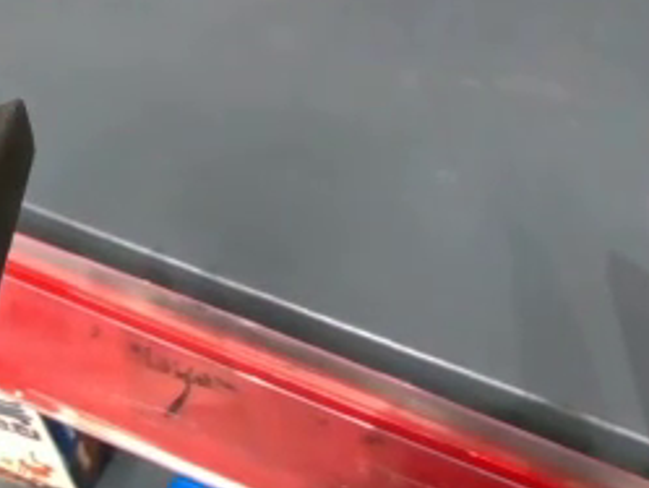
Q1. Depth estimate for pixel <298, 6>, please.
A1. about 20.7 cm

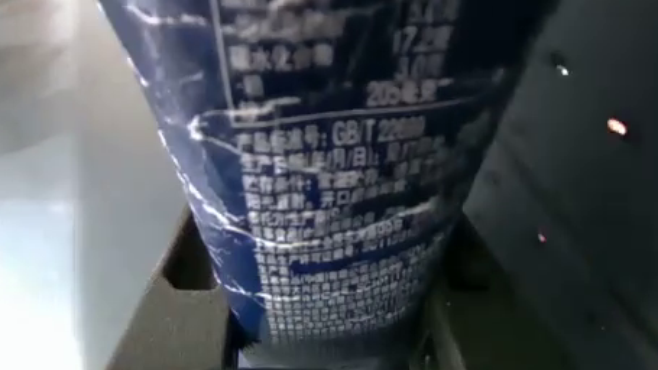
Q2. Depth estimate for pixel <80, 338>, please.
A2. about 18.0 cm

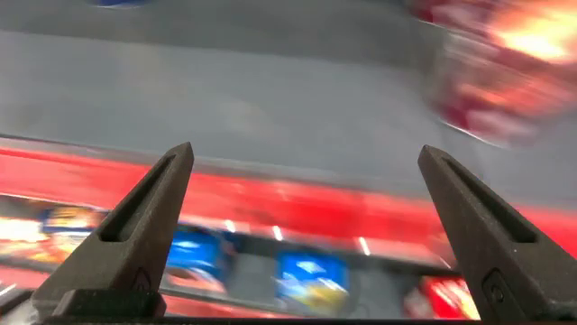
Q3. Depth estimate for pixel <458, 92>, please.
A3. about 21.6 cm

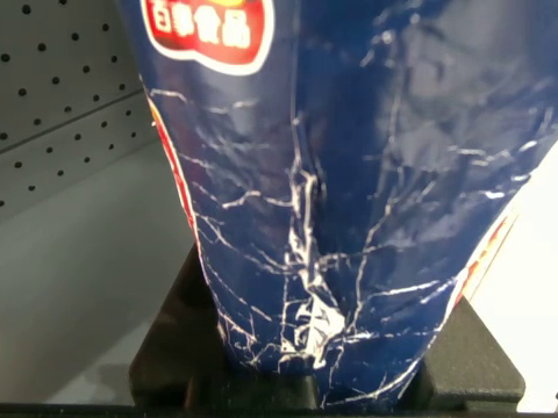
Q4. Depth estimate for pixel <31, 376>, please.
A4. about 20.3 cm

